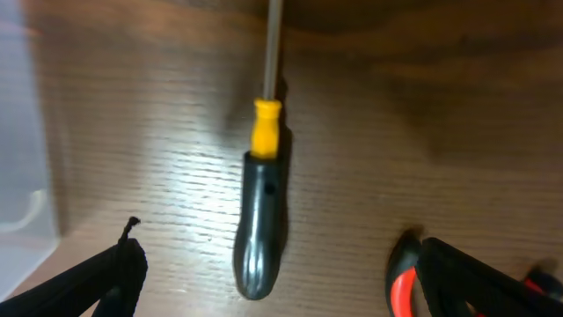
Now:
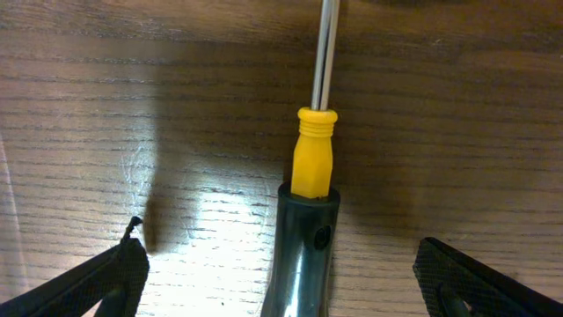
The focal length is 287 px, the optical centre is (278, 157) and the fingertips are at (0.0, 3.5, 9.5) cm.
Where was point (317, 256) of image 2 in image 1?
[268, 198]
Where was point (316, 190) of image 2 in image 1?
[267, 155]
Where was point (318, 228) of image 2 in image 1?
[268, 181]
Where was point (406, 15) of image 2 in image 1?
[329, 40]
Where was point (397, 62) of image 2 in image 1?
[324, 69]
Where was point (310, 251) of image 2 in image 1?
[263, 195]
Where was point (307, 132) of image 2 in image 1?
[260, 115]
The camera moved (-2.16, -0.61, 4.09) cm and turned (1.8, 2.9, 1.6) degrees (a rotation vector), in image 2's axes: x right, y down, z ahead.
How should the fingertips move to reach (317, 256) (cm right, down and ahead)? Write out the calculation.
Match in image 1: (268, 198)
Lens distortion: small
With the camera's turn undone = (268, 198) rotated by (-1.8, -2.9, -1.6) degrees = (255, 208)
Disparity in x = 255 - 317 = -62 px
Pixels from centre = 255 - 278 = -23 px
Depth = (focal length * move right - pixels from centre * move ahead) / disparity = (287 * (-2.16) - (-23) * 4.09) / (-62) = (-619.92 - (-94.07)) / (-62) = -525.85 / (-62) = 8.5 cm
Right of the camera = (x - centre x) * depth / focal length = (317 - 278) * 8.5 / 287 = 1.2 cm
Down from the camera = (y - centre y) * depth / focal length = (256 - 157) * 8.5 / 287 = 2.9 cm
From the fingertips = (right, down, depth) - fingertips = (1.2, 2.9, 8.5) - (0.0, 3.5, 9.5) = (1.2, -0.6, -1.0) cm
If I closed now, would that point be between the fingertips? yes
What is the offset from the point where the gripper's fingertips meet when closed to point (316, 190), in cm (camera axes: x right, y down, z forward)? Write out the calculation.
Match in image 1: (267, 155)
Lens distortion: small
With the camera's turn undone = (267, 155) rotated by (-1.8, -2.9, -1.6) degrees = (252, 165)
Disparity in x = 252 - 316 = -64 px
Pixels from centre = 252 - 278 = -26 px
Depth = (focal length * move right - pixels from centre * move ahead) / disparity = (287 * (-2.16) - (-26) * 4.09) / (-64) = (-619.92 - (-106.34)) / (-64) = -513.58 / (-64) = 8.0 cm
Right of the camera = (x - centre x) * depth / focal length = (316 - 278) * 8.0 / 287 = 1.1 cm
Down from the camera = (y - centre y) * depth / focal length = (190 - 157) * 8.0 / 287 = 0.9 cm
From the fingertips = (right, down, depth) - fingertips = (1.1, 0.9, 8.0) - (0.0, 3.5, 9.5) = (1.1, -2.6, -1.5) cm
If I closed now, would that point be between the fingertips? no
